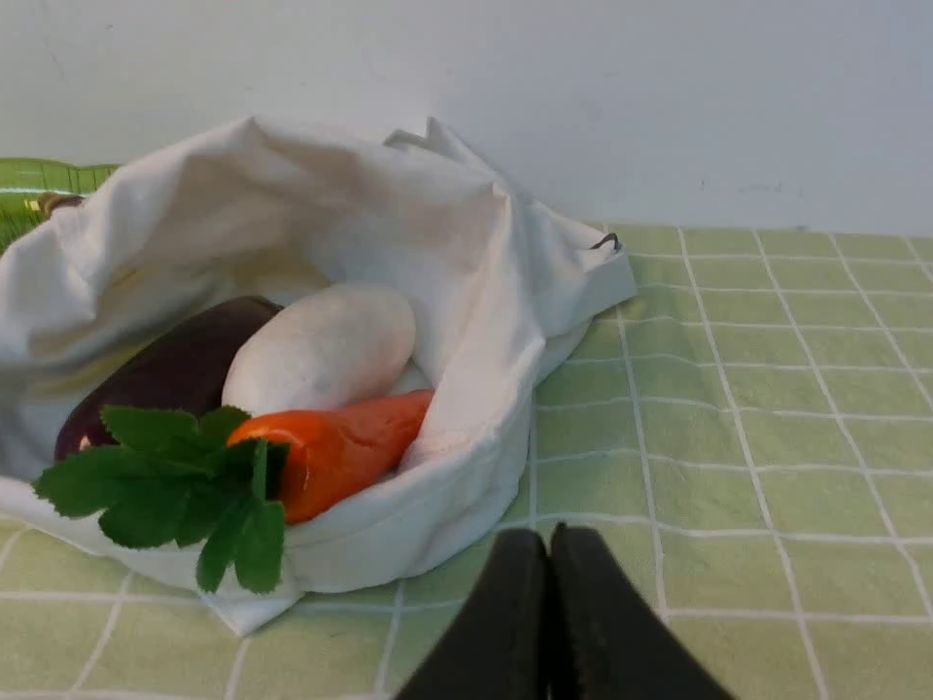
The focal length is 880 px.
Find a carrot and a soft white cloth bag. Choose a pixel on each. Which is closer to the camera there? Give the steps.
Carrot: pixel (348, 443), depth ≈ 30.8 cm
Soft white cloth bag: pixel (265, 205), depth ≈ 39.2 cm
Compare the depths: 30.8 < 39.2
Closer: carrot
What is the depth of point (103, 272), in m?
0.33
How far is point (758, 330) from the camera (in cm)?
48.8
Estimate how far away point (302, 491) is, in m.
0.28
